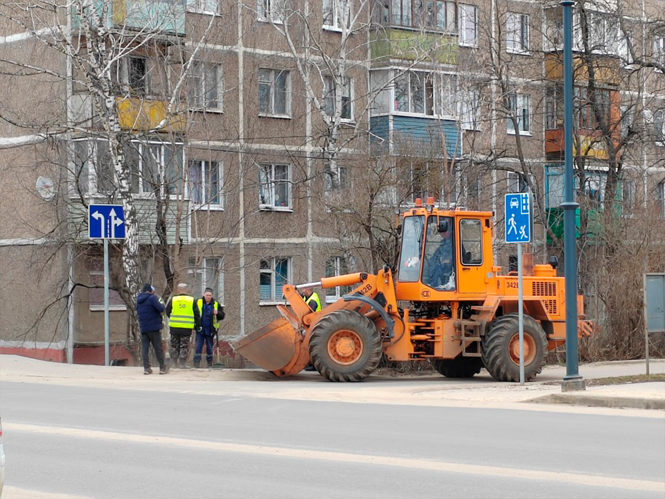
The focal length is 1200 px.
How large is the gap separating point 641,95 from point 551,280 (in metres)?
12.5

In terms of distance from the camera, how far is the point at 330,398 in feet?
60.4

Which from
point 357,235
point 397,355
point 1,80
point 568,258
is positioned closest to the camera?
point 568,258

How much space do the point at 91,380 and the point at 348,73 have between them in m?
20.8

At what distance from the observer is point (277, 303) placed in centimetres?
4006

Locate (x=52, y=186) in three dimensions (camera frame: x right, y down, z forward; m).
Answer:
(-7.96, -1.81, 34.09)

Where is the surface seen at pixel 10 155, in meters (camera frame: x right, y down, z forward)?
(-9.68, -2.82, 36.00)

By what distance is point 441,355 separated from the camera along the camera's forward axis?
2169 centimetres

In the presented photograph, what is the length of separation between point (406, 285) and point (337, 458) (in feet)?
36.0

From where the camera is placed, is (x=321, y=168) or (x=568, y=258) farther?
(x=321, y=168)

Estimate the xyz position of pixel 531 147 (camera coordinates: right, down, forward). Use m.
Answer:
(7.44, -3.79, 44.72)

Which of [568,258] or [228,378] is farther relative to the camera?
[228,378]

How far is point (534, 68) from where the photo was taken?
34625mm

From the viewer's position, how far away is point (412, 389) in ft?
65.6

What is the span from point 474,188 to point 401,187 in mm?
5722

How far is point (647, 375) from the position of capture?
67.2 ft

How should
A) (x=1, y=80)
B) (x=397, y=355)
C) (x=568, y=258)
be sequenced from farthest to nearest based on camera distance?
(x=1, y=80) → (x=397, y=355) → (x=568, y=258)

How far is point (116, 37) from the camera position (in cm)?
2970

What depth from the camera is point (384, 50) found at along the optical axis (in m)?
40.5

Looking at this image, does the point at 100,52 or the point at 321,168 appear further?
the point at 321,168

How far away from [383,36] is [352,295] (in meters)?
20.1

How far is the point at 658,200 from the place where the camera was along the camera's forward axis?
29.6m

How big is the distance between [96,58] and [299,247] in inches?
579
